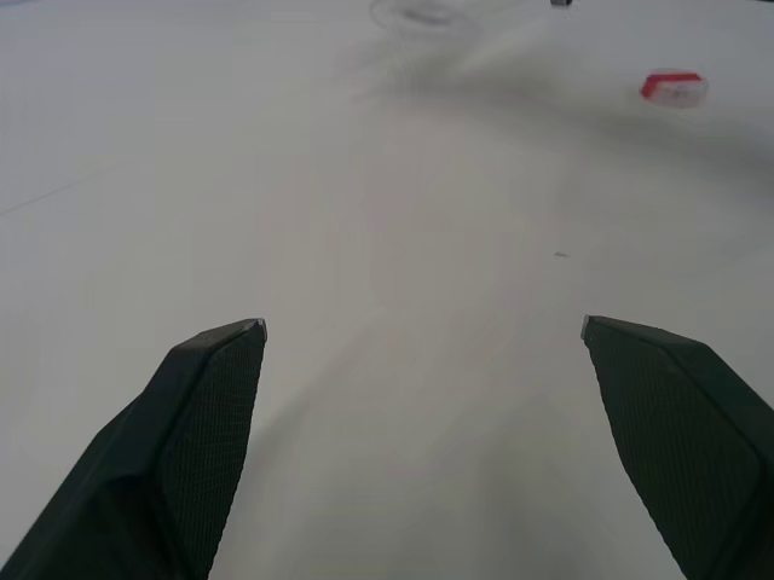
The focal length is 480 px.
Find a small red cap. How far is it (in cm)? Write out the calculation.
Position in the image: (674, 88)
Edges: (642, 85), (705, 92)
Size in the image = √((705 − 642)² + (92 − 85)²) = 63 px
Actual size ≈ 4.2 cm
Distance from the camera = focal length × actual size ÷ size in the image = 480 × 4.2 ÷ 63 = 32.0 cm
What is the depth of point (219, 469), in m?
0.07
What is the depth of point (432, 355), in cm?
17.0
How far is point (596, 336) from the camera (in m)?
0.10
